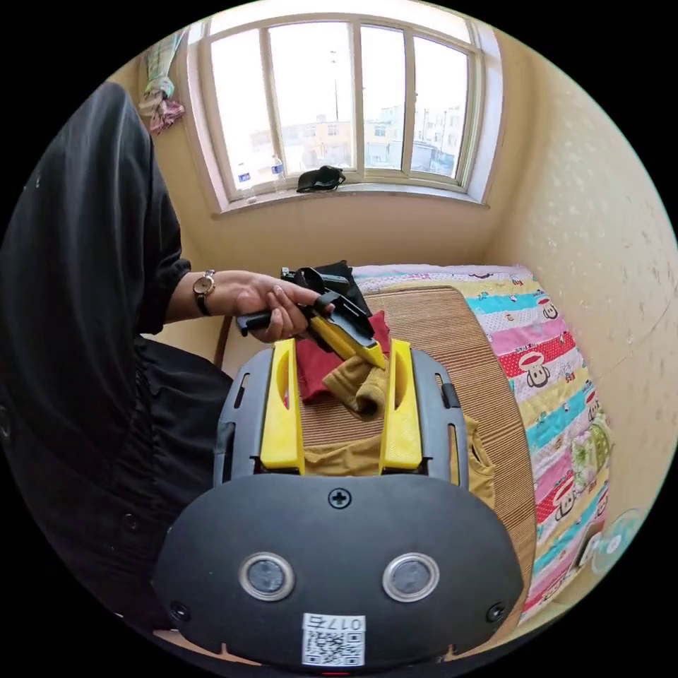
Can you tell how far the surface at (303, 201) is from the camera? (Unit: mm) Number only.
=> 1257
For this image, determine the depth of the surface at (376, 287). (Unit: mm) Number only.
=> 1087
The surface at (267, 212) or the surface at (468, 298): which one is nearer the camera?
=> surface at (468, 298)
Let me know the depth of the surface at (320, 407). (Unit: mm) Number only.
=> 737
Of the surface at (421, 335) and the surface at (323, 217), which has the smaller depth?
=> surface at (421, 335)
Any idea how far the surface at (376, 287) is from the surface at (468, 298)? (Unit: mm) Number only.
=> 587
